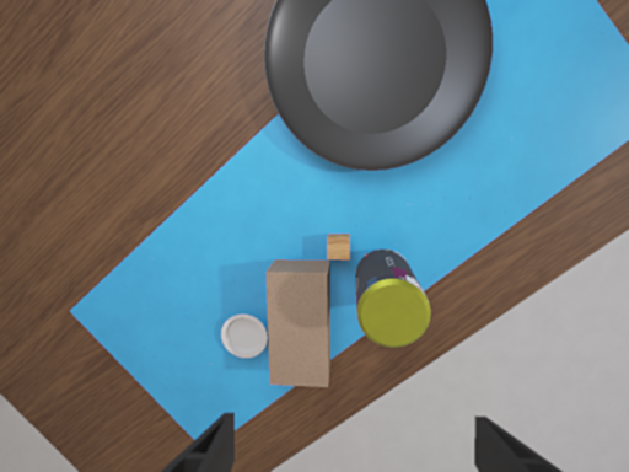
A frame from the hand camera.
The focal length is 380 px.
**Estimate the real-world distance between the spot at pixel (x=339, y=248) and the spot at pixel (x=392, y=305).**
0.112 m

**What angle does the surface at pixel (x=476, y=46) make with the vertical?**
61 degrees

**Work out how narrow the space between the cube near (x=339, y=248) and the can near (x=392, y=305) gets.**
0.014 m

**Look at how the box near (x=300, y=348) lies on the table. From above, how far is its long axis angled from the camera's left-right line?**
89 degrees

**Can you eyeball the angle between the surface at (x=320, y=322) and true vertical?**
89 degrees

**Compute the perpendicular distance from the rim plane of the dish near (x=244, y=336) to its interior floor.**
0.007 m

